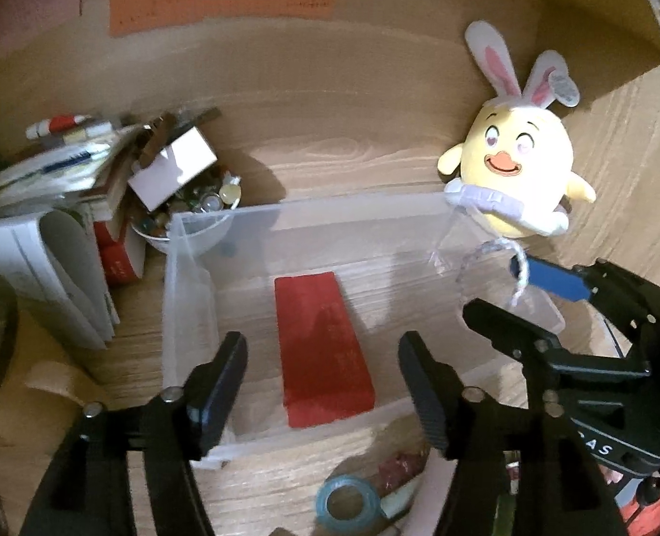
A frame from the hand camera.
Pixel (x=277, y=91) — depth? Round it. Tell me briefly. It's 25 centimeters away.
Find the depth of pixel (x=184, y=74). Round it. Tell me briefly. Close to 20 centimeters.
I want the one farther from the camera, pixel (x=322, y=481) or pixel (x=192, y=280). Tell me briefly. I'd go with pixel (x=192, y=280).
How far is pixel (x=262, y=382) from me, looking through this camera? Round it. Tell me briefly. That's 19 centimeters.
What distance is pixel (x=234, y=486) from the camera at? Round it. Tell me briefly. 14 centimeters.
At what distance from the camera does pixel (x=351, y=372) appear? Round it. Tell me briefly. The depth is 18 centimeters.
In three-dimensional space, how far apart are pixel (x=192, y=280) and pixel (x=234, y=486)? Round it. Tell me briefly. My estimate is 15 centimeters.
